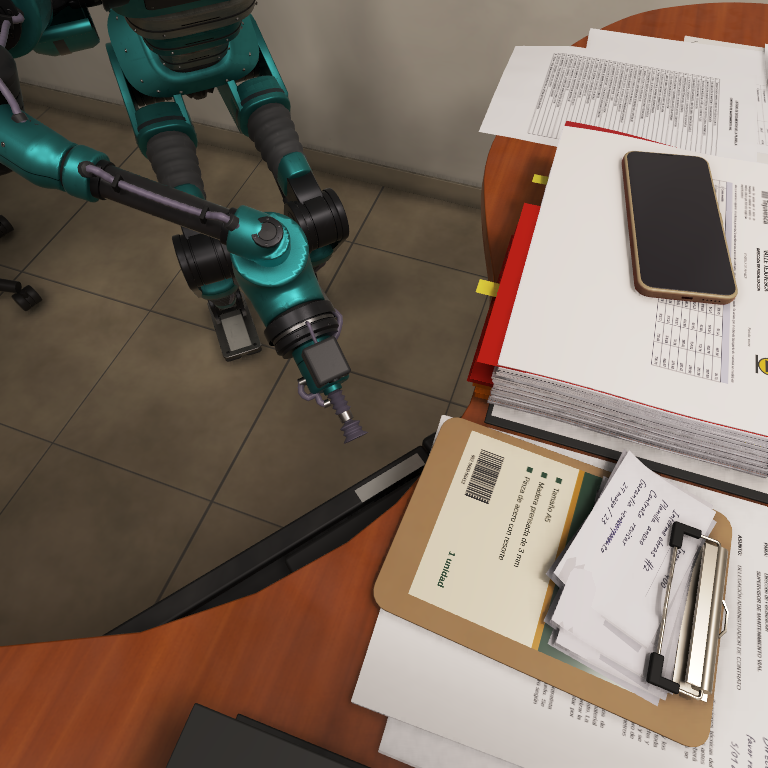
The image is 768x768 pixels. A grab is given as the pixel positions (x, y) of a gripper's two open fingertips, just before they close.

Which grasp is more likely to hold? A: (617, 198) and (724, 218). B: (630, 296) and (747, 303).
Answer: A

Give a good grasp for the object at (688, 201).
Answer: [[618, 219], [727, 229]]

